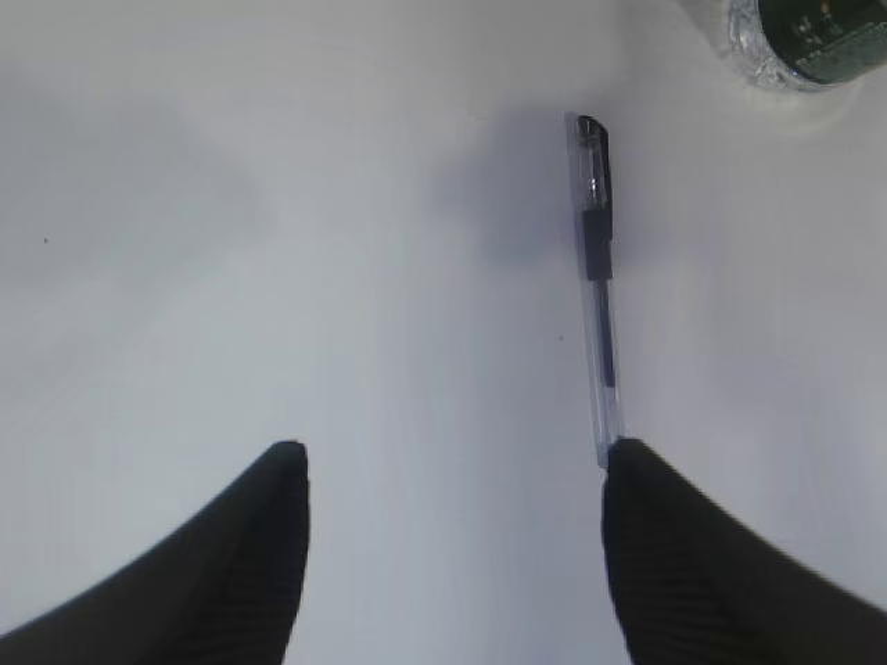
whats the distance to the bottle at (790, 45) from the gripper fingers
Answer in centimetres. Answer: roughly 23.1 cm
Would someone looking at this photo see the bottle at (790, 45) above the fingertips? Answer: yes
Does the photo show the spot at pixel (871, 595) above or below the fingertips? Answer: below
